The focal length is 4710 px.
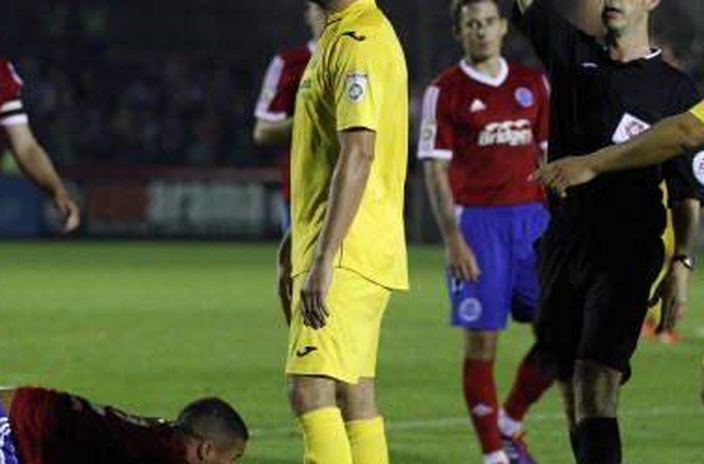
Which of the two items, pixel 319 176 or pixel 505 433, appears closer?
pixel 319 176

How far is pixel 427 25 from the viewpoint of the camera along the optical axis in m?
75.4

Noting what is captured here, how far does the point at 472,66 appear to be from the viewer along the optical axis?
23725 mm

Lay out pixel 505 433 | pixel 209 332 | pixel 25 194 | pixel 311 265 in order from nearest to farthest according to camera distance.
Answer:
pixel 311 265, pixel 505 433, pixel 209 332, pixel 25 194

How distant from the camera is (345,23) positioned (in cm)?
1598

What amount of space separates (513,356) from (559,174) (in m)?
19.8

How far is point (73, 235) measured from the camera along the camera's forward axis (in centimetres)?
7051

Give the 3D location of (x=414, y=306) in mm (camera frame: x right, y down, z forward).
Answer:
(596, 712, 45076)

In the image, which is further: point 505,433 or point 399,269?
point 505,433

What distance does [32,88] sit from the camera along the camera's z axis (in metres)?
79.7

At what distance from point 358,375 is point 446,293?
105ft

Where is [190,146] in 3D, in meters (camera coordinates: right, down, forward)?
(-2.65, -1.41, 77.43)

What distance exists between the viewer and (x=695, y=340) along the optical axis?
3873 centimetres

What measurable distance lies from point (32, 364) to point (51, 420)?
53.8 feet

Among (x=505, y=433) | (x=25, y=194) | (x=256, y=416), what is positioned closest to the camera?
(x=505, y=433)

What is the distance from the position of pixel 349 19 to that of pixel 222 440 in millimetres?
1528

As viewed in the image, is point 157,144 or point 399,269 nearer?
point 399,269

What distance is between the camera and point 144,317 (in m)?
41.6

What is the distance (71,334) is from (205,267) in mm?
19287

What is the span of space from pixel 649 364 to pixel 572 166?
61.4 feet

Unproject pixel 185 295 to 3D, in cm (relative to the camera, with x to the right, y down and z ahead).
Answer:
(-167, 64, 4739)

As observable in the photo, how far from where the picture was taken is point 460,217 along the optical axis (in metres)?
23.7

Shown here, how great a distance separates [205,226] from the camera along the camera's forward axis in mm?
71570
